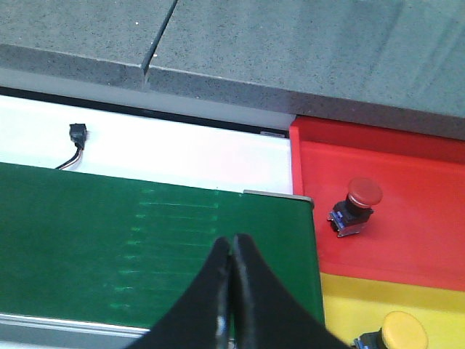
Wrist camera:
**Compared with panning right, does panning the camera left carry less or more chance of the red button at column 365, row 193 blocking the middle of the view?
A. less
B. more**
A. less

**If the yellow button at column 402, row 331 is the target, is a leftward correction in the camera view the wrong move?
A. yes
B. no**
A. yes

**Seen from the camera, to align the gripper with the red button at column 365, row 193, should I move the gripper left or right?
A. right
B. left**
A. right

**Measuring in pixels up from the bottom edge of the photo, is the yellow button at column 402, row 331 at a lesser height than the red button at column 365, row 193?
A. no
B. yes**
B. yes

